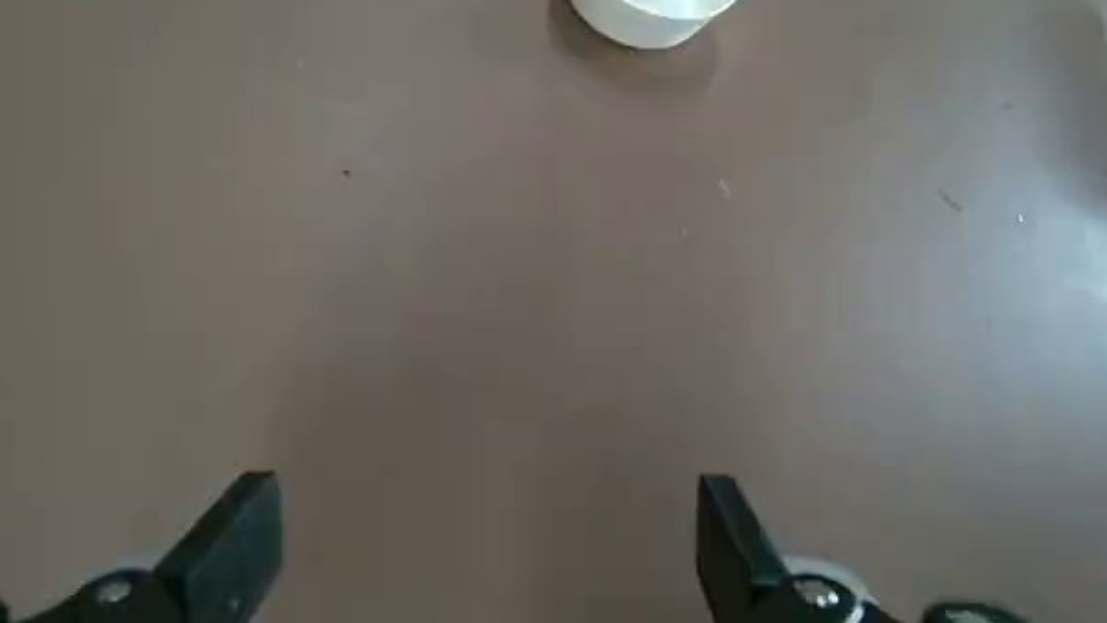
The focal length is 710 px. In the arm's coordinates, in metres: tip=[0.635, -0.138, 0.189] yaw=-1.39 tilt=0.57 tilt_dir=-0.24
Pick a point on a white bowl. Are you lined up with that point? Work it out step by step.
White bowl: pixel (640, 22)
Going straight down, the gripper lands at: (418, 514)
Gap right in the image ~ 0.114 m
Gap up in the image ~ 0.277 m
Image right, in the arm's axes = (cos(yaw), sin(yaw)) = (cos(-1.39), sin(-1.39)) = (0.180, -0.984)
Image up, in the arm's axes = (-sin(yaw), cos(yaw)) = (0.984, 0.180)
Move = gap right * image right + gap up * image up = 0.114 * (0.180, -0.984) + 0.277 * (0.984, 0.180) = (0.293, -0.062) m
Target = tip + move = (0.635, -0.138) + (0.293, -0.062) = (0.928, -0.200) m
Distance to move = sqrt(0.293**2 + (-0.062)**2) = 0.299 m
Lined up (within 0.02 m)? 0.299 >= 0.02, so no
